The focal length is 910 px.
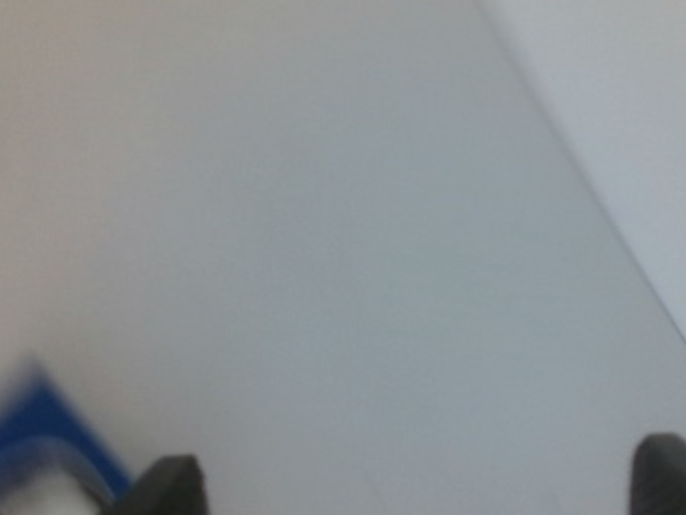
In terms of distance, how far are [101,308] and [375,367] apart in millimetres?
138

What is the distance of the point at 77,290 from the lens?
37.3 centimetres

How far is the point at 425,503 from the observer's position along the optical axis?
0.457m

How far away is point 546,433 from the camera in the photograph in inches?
19.81

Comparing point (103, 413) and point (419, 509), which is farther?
point (419, 509)

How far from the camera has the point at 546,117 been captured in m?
0.521

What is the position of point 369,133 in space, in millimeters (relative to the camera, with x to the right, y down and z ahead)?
(13, -62, 456)

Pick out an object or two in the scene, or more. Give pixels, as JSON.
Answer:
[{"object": "shoe", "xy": [25, 511]}]

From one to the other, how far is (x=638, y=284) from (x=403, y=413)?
190 millimetres

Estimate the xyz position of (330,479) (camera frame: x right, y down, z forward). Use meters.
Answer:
(-0.006, 0.106, 0.431)

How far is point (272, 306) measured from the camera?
42.1cm

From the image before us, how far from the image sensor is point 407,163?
18.43 inches

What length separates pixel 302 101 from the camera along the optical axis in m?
0.431

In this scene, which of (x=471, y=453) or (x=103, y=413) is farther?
(x=471, y=453)

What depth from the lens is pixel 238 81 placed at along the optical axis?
41.1 cm

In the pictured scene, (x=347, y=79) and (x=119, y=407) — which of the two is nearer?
(x=119, y=407)

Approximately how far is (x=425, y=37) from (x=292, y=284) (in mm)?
154

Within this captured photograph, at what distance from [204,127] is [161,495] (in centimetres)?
31.2
